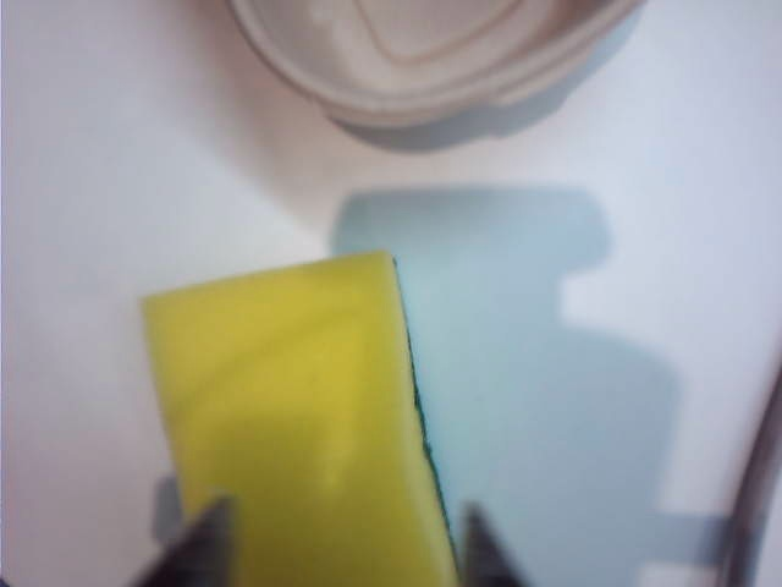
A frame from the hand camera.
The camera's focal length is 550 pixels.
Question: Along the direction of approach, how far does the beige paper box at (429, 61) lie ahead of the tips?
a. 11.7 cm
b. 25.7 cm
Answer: a

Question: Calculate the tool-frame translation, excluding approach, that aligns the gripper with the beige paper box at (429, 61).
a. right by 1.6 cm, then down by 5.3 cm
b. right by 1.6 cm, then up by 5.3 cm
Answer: b

